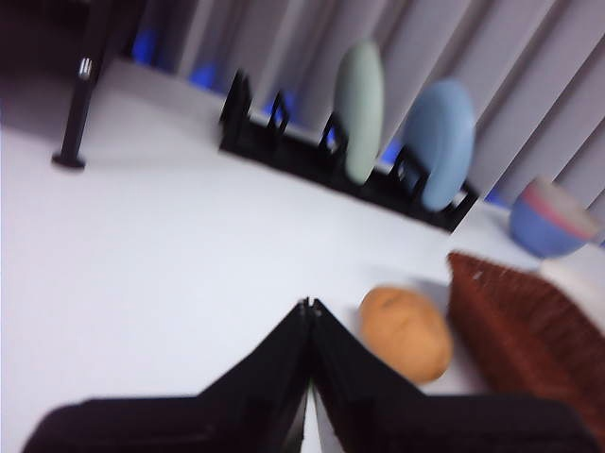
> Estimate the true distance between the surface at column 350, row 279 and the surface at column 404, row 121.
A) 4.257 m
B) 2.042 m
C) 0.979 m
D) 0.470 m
D
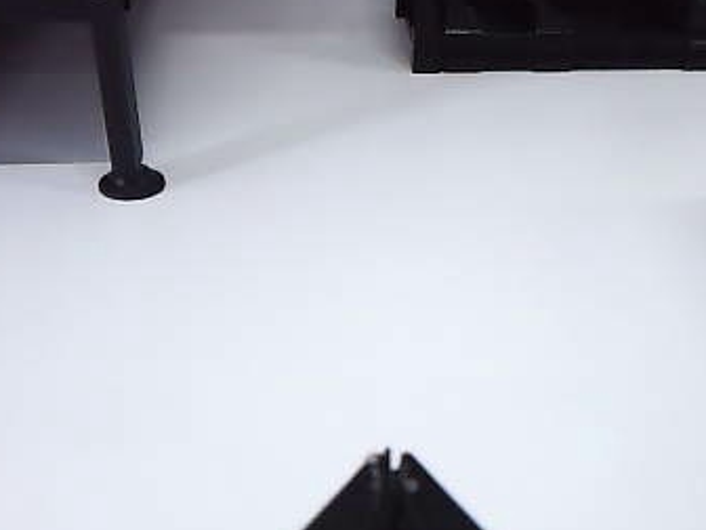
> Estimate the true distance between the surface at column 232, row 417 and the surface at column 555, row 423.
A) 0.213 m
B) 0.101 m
B
